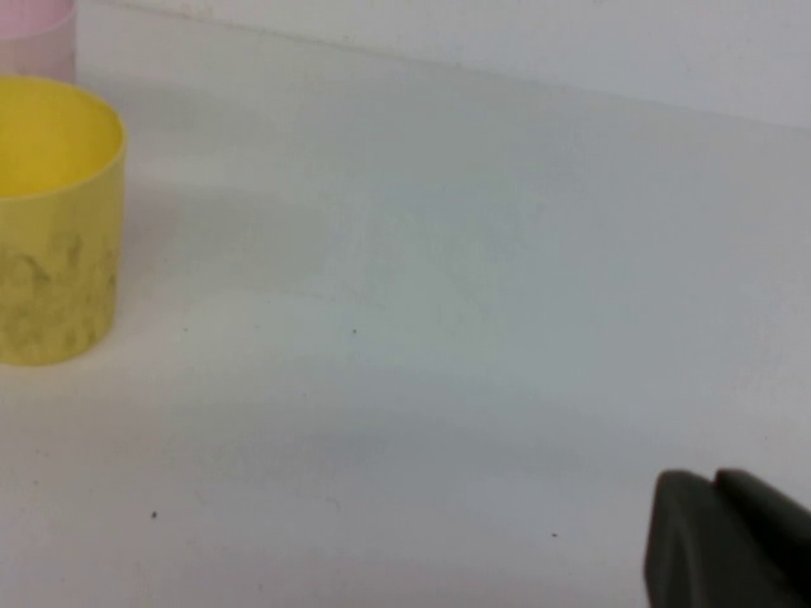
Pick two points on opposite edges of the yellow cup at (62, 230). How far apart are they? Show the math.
Actual size: about 10.2 cm
Opposite edges: (62, 82), (62, 360)
Size in the image = 360 - 82 = 278 px
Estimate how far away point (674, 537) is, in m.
0.105
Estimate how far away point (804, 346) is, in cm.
39.5
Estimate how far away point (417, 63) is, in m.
0.553
